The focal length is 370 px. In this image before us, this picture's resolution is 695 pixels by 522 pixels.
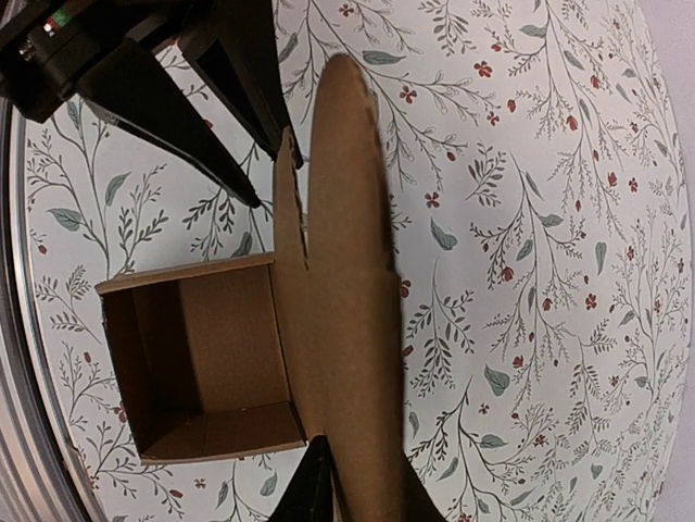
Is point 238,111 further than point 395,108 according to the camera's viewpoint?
No

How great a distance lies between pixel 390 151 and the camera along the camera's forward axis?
26.0cm

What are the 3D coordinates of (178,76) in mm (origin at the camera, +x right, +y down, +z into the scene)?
(-124, -132, 228)

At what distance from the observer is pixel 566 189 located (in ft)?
0.961

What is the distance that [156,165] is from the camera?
0.748 ft

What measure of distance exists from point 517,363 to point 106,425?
1.111ft

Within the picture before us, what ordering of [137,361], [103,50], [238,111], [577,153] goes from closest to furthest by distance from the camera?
[103,50], [238,111], [137,361], [577,153]

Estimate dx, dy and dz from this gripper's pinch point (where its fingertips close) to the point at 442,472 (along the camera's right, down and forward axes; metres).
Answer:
(0.079, 0.132, 0.185)

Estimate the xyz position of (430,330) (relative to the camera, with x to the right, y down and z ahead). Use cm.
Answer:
(6.1, 5.3, 27.0)

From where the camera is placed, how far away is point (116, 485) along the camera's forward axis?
224 mm

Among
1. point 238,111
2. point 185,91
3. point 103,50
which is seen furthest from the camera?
point 185,91

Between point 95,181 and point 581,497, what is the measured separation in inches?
22.89

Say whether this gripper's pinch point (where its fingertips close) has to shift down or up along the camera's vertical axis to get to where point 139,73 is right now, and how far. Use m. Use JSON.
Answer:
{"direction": "up", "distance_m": 0.103}

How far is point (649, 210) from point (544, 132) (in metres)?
0.178

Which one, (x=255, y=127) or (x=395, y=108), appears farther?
(x=395, y=108)

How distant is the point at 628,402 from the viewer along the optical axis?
32.5cm

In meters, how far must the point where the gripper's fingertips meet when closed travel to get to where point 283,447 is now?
0.117

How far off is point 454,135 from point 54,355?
0.354 meters

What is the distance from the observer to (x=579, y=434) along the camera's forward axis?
0.310 m

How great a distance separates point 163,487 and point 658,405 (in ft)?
1.855

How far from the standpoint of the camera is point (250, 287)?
9.48 inches

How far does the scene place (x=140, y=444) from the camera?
0.176 m

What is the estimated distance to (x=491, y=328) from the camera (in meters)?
0.280

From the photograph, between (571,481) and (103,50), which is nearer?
(103,50)

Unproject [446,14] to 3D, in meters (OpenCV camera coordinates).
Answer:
(0.085, -0.212, 0.266)

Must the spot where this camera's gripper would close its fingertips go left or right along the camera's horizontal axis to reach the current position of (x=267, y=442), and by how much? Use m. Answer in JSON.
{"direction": "left", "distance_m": 0.048}

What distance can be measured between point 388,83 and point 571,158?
0.185m
